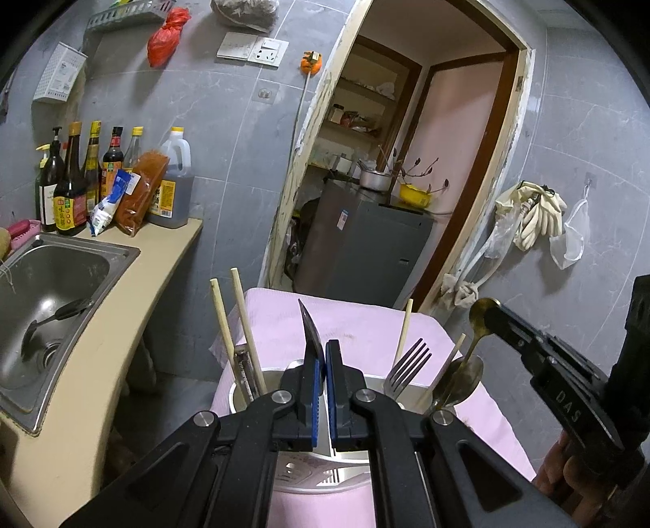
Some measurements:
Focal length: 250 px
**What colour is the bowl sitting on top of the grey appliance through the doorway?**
Yellow

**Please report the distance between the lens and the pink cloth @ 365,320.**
48.0 centimetres

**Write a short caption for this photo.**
Black gripper jaws reach toward a white container of utensils in a grey-tiled kitchen.

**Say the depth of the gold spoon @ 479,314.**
15.7 centimetres

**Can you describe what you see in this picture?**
A kitchen with a metal sink and bottles on the left, a container of cutlery and chopsticks on a pink-covered surface in front of your gripper, and a doorway leading to another room.

